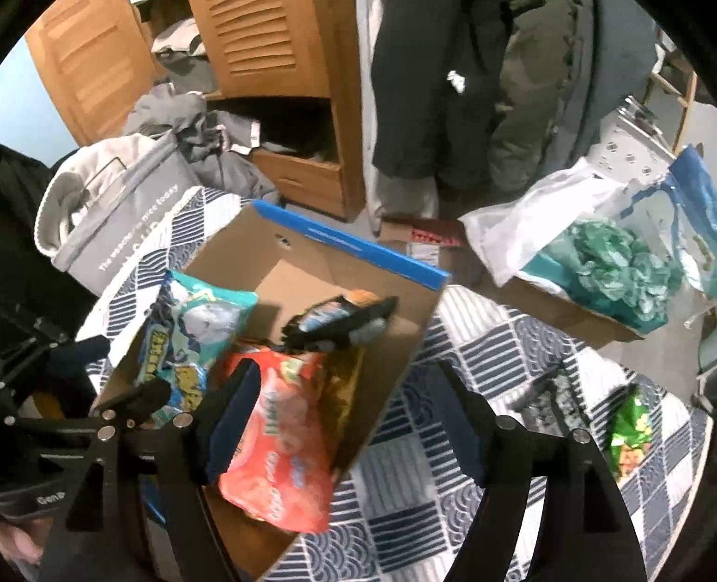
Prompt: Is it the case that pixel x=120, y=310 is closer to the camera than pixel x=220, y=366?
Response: no

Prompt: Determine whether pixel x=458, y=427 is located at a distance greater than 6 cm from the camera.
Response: yes

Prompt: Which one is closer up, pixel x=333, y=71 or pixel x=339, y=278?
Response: pixel x=339, y=278

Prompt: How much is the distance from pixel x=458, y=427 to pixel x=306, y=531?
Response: 12.7 cm

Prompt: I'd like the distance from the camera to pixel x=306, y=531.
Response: 12.5 cm

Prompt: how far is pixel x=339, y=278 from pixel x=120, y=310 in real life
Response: 38.4 cm

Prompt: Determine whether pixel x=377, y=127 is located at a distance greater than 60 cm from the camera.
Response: no

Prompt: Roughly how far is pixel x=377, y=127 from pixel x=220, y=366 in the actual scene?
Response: 45.7 cm

